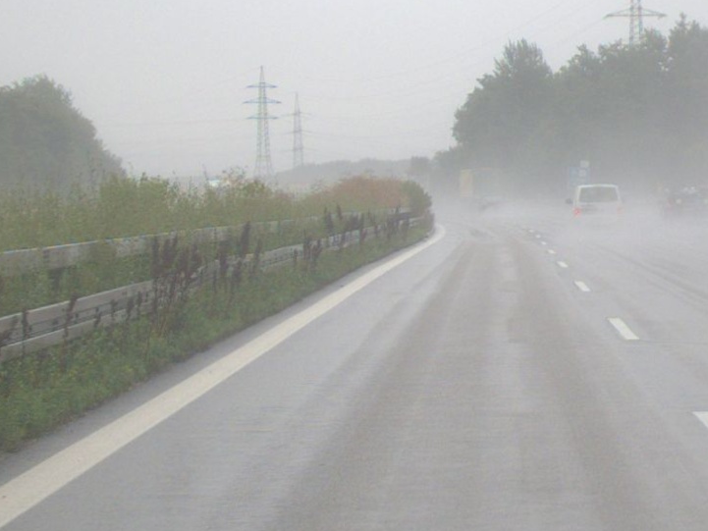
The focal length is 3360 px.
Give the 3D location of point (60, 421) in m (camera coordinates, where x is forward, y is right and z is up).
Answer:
(21.19, -1.83, -0.97)

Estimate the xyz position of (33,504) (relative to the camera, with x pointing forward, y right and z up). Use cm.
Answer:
(1661, -156, -116)

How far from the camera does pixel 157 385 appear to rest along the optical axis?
26.1 meters

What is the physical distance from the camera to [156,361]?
87.0 feet

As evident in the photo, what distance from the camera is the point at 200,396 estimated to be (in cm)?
2513

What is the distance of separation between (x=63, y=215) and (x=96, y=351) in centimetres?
282

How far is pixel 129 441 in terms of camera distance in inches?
805

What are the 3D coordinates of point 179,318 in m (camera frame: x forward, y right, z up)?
(29.01, -1.50, -0.45)

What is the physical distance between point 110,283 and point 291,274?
54.0 feet

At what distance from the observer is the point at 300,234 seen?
163ft

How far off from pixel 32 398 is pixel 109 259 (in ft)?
24.5

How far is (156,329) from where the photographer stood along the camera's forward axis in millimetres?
28967

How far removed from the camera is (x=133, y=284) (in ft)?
96.0

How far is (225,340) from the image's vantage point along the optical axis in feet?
109

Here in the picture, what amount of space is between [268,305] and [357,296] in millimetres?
8941

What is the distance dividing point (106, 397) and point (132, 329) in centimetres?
185

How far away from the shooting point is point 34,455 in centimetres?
1976
